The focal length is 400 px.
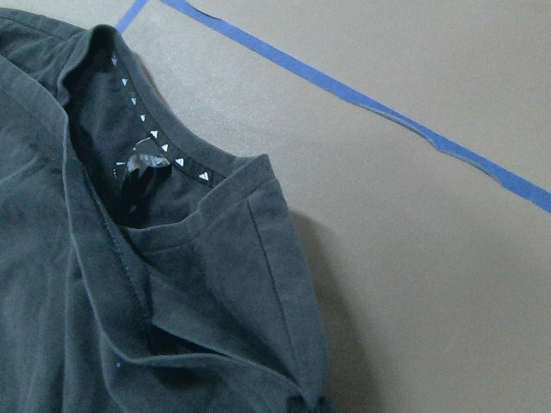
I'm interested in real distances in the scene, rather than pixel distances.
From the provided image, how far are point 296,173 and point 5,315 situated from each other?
0.677ft

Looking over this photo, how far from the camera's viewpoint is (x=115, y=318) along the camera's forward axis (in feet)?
0.690

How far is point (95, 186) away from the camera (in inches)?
10.45

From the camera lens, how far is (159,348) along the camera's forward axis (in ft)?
0.690

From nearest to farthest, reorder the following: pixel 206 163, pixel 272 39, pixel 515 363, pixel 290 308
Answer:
pixel 290 308, pixel 515 363, pixel 206 163, pixel 272 39

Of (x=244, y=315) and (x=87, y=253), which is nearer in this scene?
(x=244, y=315)

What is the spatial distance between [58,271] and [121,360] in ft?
0.276

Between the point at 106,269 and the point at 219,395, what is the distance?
0.304 feet

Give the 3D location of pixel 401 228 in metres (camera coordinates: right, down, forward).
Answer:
(0.073, 0.014, 0.234)

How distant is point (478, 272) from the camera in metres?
0.219

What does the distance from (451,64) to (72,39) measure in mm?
278

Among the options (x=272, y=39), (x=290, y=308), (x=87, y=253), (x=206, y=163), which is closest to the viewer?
(x=290, y=308)

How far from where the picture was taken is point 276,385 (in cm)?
17.8

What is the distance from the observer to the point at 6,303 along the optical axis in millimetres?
254

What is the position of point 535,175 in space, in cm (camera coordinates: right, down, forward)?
(14.6, -1.7, 22.5)

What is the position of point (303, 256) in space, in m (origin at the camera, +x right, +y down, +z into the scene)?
(0.013, 0.025, 0.190)

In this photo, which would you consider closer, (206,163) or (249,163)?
(249,163)

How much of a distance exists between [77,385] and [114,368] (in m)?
0.032

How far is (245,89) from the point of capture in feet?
0.926

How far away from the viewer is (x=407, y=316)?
221 mm

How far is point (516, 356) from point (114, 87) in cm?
30.6

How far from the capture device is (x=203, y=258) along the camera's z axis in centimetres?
22.3

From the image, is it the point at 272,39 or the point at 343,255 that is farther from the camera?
the point at 272,39
